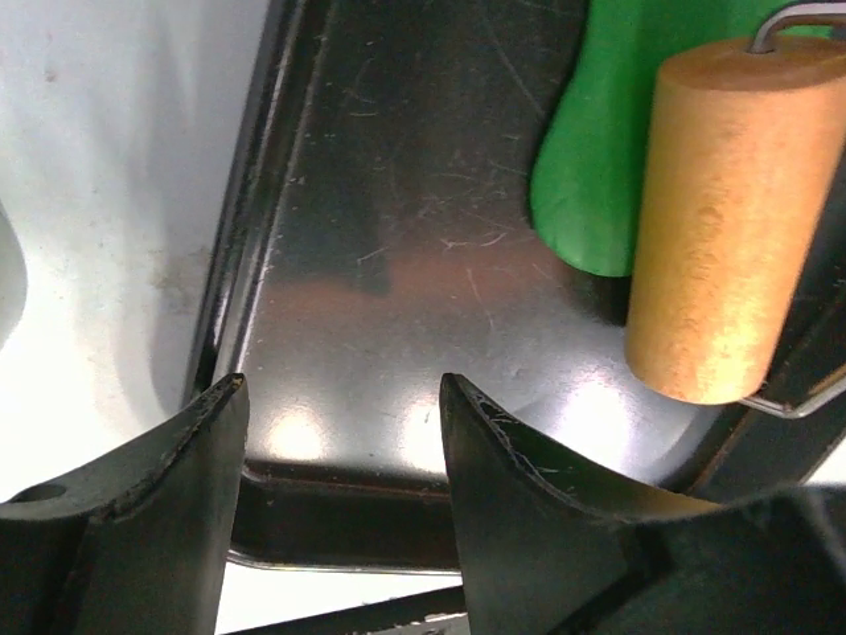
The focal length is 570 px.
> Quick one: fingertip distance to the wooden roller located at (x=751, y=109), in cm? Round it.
Around 11 centimeters
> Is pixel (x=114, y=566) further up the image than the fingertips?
No
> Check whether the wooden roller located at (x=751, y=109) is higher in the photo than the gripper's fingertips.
Yes
